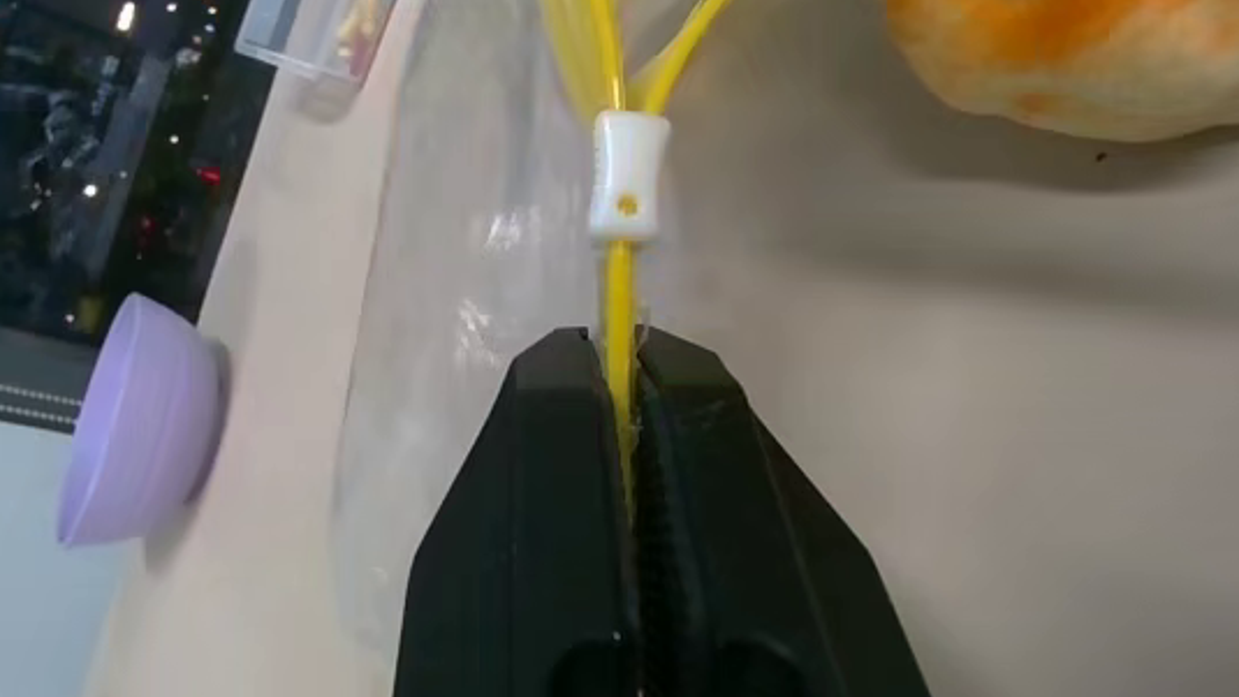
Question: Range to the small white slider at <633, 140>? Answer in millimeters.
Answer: It's about 90mm away.

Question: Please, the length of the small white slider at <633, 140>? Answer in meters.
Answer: Best guess, 0.013m.

